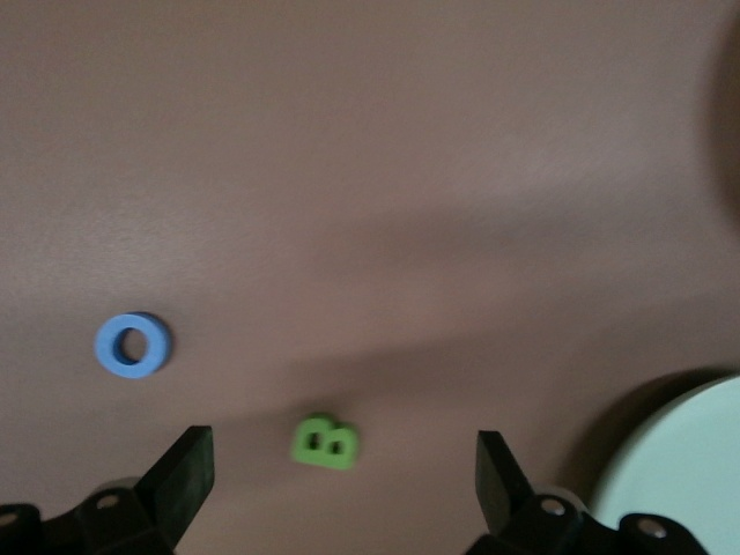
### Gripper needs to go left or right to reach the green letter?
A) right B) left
B) left

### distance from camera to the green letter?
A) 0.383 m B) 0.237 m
B) 0.237 m

